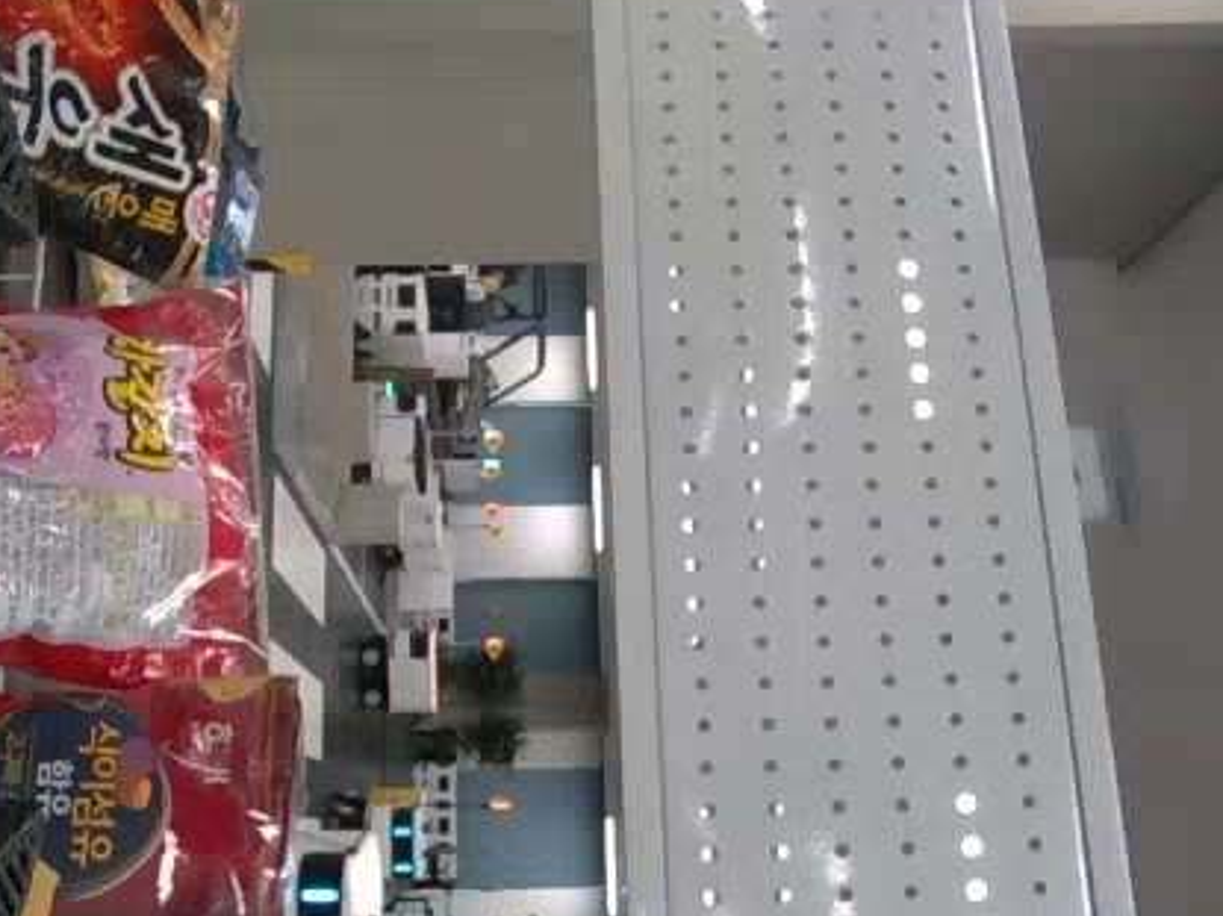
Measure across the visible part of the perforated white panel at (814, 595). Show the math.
Physical span: about 19.2 cm
Edge pixels: (611, 607), (1087, 581)
Apparent span = sqrt((1087 - 611)^2 + (607 - 581)^2) = 477 px
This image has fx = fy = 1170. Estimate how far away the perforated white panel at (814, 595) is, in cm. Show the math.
Distance from the camera = focal length * physical span / apparent span = 1170 * 19.2 / 477 = 47.1 cm
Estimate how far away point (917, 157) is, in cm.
50.4
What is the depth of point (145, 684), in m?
0.437
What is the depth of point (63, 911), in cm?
38.8
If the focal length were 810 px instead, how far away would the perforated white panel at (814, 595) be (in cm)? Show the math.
Distance from the camera = focal length * physical span / apparent span = 810 * 19.2 / 477 = 32.6 cm
